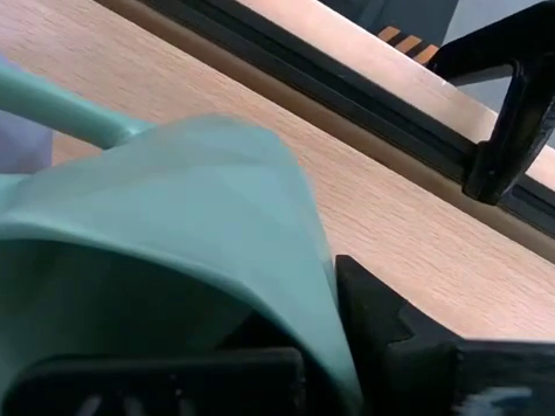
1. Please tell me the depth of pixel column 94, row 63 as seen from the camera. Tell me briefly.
It's roughly 0.156 m from the lens.
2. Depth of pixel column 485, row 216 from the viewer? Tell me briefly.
0.200 m.
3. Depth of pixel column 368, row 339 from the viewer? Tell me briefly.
It's about 0.067 m away.
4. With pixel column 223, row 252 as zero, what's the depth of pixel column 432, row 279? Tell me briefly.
About 0.105 m further away.
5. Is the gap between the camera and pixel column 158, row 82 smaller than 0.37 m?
yep
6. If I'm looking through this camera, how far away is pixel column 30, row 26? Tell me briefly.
I'd say 0.153 m.
